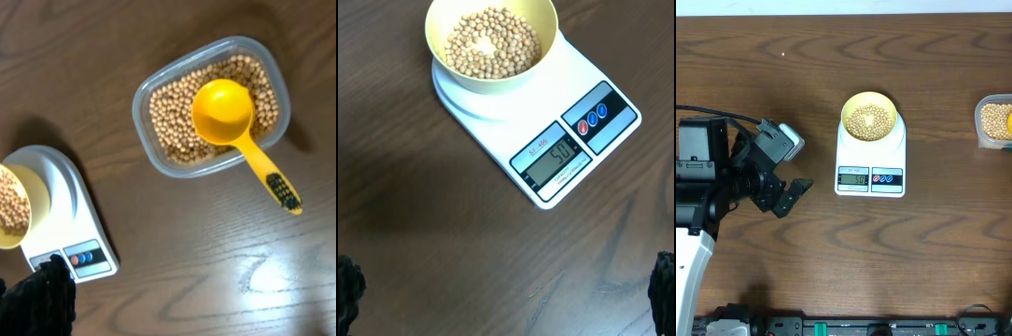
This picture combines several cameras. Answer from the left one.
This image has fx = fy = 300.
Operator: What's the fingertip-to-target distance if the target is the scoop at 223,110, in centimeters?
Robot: approx 23.9 centimeters
